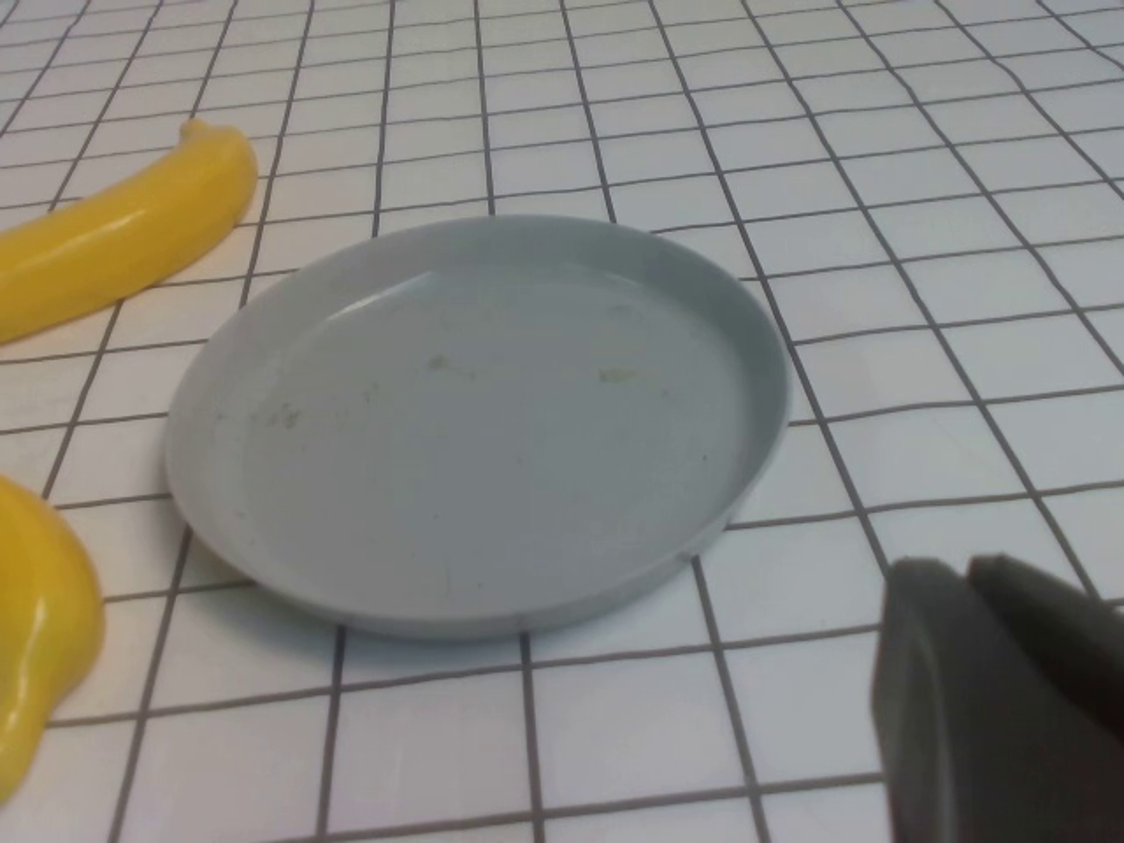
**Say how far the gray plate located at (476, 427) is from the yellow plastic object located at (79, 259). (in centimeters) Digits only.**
16.3

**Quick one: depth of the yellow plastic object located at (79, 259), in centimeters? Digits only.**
37.7

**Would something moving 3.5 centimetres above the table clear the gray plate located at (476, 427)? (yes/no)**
Yes

